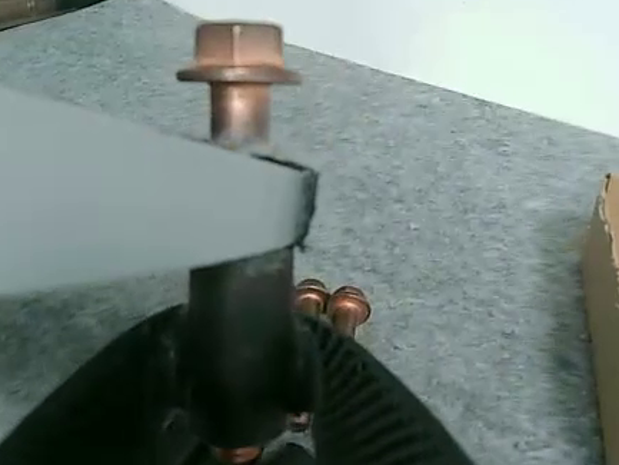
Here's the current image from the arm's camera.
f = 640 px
Q1. Which is nearer to us in this shot, the point at (525, 319) or the dark sleeve at (235, 341)? Answer in JSON.
A1. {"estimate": "dark sleeve at (235, 341)"}

Q2. The point at (422, 72) is how far from the camera in m? Round it. Answer in JSON.
A2. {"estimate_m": 0.52}

Q3. What's the range from the camera to the point at (581, 294) in m? Round it. Answer in JSON.
A3. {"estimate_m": 0.33}

Q4. What is the depth value of the point at (270, 67) in m? Round it. Answer in JSON.
A4. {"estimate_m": 0.11}

Q5. I need to know if the point at (402, 319) is closer than 0.75 m to the camera. Answer in JSON.
A5. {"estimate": true}

Q6. From where this photo was taken, how far away is the point at (145, 368) in m? Round it. Answer in JSON.
A6. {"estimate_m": 0.10}

Q7. Compute the depth of the point at (115, 69) in camera coordinates. Measure in m. Round it. Answer in JSON.
A7. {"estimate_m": 0.60}

